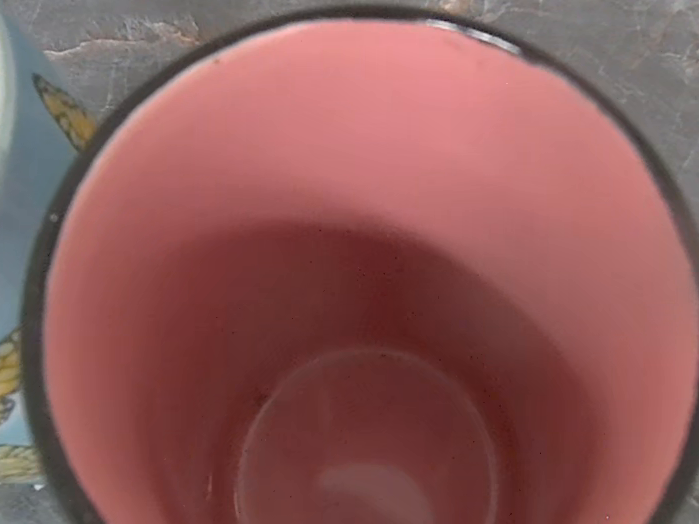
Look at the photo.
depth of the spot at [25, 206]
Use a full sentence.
Seen from the camera, the spot at [25, 206] lies at a depth of 11.1 centimeters.
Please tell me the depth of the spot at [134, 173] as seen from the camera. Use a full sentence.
The picture puts the spot at [134, 173] at a depth of 9.7 centimeters.
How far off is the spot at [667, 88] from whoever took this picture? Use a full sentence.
In this image, the depth of the spot at [667, 88] is roughly 22.6 centimeters.
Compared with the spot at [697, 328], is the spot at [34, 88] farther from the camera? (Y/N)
Y
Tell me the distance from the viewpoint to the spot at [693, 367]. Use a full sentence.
The picture puts the spot at [693, 367] at a depth of 7.4 centimeters.
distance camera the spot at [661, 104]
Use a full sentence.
Looking through the camera, the spot at [661, 104] is about 22.4 centimeters away.
